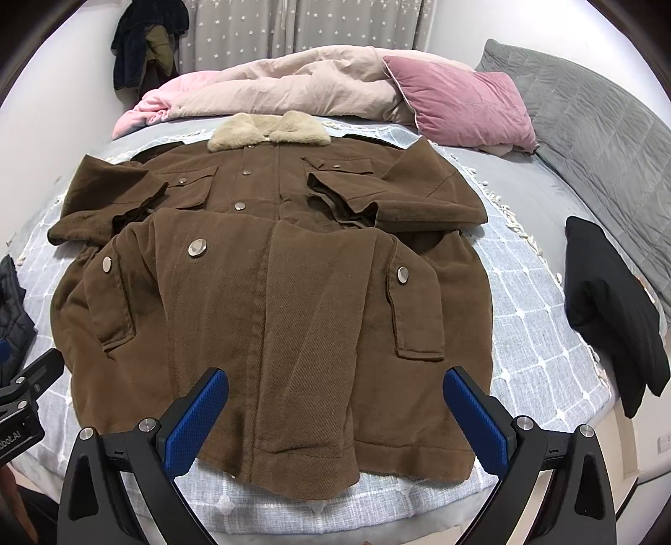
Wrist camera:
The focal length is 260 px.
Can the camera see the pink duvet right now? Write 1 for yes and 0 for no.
1
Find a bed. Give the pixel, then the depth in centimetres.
(542, 360), 24cm
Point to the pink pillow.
(457, 104)
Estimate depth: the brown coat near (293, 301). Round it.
16cm
